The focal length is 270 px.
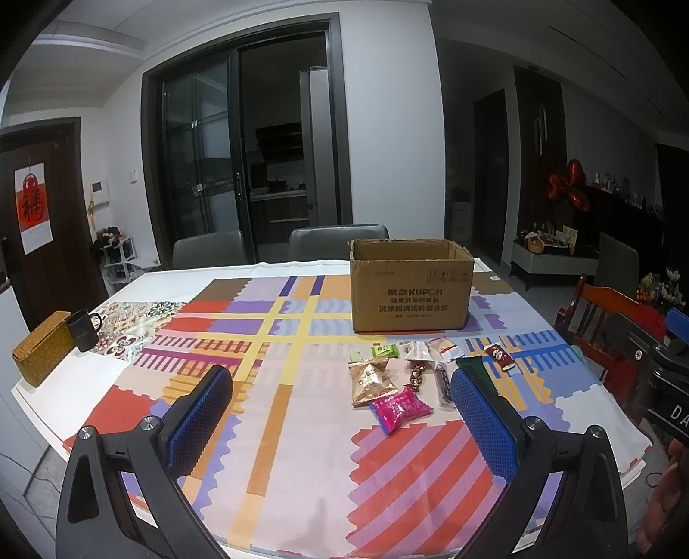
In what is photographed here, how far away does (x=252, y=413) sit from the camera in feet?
1.151

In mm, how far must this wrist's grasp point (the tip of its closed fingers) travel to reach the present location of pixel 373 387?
258

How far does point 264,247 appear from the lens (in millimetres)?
3607

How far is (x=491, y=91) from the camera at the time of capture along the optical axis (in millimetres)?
2073

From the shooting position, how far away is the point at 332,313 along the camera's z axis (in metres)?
0.606

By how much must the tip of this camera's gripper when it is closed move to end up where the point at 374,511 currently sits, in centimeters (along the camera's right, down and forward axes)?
(3.6, 20.4, 8.3)

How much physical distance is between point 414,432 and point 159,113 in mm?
2409

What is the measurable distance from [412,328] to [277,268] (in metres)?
0.555

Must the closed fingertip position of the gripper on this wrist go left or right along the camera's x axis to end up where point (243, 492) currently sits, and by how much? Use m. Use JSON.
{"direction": "left", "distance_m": 0.115}

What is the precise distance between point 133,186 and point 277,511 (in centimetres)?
235.9

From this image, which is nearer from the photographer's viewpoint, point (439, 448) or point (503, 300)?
point (439, 448)

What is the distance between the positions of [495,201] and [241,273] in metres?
3.072

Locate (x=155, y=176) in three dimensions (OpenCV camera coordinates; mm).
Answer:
(-1448, -904, 1543)

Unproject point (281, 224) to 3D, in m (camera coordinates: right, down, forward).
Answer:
(-0.840, -0.959, 3.605)

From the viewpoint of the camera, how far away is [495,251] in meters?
2.839

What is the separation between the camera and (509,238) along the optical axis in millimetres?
2440

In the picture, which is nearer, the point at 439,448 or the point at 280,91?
the point at 439,448

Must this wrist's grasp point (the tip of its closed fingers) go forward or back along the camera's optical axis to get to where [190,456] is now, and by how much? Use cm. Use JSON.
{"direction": "back", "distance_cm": 6.5}

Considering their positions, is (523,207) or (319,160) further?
(523,207)

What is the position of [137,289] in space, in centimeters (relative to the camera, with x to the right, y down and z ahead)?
(-82.3, -1.3, 84.1)

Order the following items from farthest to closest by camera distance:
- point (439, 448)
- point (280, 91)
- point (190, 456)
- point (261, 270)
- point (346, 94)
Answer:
point (280, 91), point (346, 94), point (261, 270), point (439, 448), point (190, 456)

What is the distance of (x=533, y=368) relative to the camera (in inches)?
14.70

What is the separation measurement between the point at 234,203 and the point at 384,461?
1.868 meters

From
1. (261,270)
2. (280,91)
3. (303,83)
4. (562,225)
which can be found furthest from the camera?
(280,91)

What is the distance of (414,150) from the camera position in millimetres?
1394

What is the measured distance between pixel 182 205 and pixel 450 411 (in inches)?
84.77

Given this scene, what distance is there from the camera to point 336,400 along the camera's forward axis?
37.4 cm
